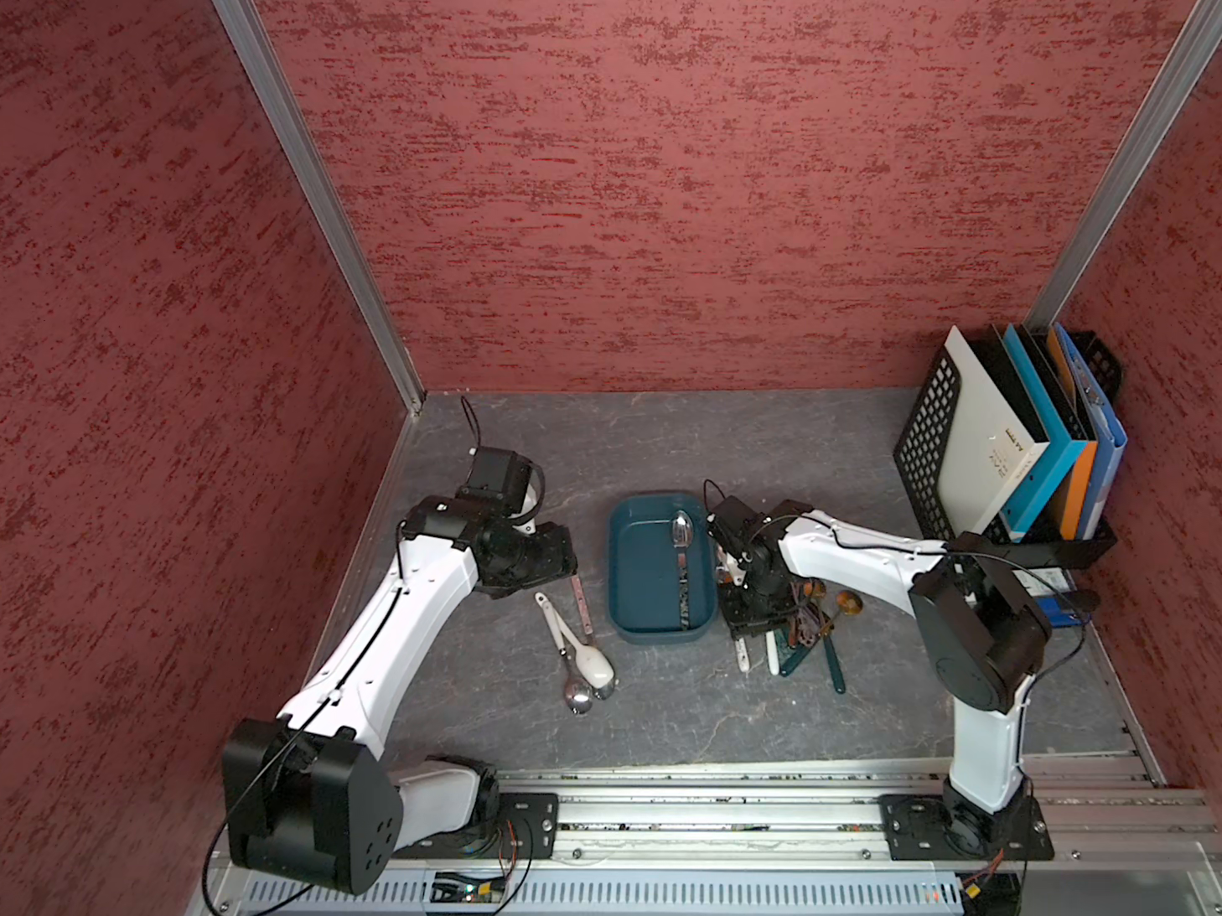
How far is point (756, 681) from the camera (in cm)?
87.5
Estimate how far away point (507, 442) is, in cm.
115.6
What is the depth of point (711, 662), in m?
0.891
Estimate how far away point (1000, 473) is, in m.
0.826
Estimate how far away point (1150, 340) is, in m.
0.871
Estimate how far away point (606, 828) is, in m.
0.767
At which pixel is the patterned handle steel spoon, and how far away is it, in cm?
(681, 529), 100.5 cm
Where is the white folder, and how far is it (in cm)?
(990, 447), 82.9 cm
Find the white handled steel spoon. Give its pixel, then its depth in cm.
(578, 698), 85.8 cm
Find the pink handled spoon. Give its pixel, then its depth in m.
(579, 694), 0.863 m
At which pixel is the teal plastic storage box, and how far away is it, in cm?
(642, 577), 96.4 cm
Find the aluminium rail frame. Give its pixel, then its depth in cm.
(1083, 856), 73.4 cm
